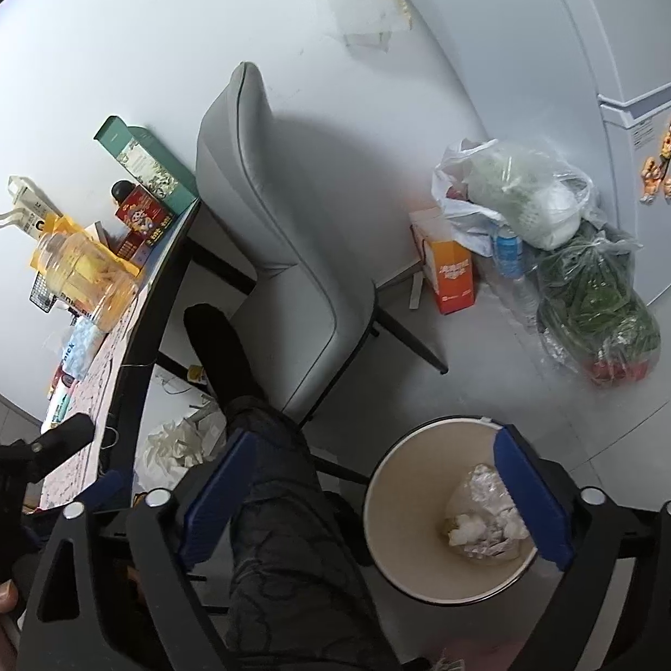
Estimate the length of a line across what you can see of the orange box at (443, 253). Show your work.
Real size ~ 31.7 cm
Edges: (429, 209), (462, 308)
Apparent size = sqrt((462 - 429)**2 + (308 - 209)**2) = 104 px
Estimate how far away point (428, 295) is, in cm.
111.7
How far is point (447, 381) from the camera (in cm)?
92.2
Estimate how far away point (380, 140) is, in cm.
79.9
